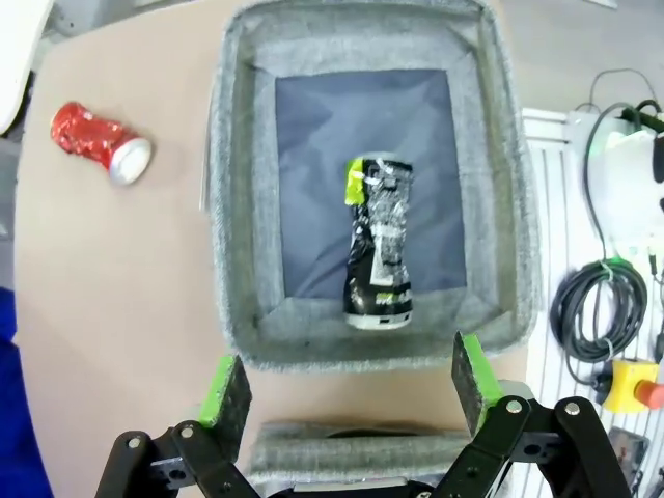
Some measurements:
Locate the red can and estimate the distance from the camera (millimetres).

column 100, row 143, 308 millimetres

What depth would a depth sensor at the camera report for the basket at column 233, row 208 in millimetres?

287 millimetres from the camera.

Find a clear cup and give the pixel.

No clear cup in view, so I can't say.

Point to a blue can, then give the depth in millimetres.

I can't spot any blue can.

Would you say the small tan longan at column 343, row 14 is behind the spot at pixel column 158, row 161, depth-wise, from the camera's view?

I don't see any small tan longan in this image.

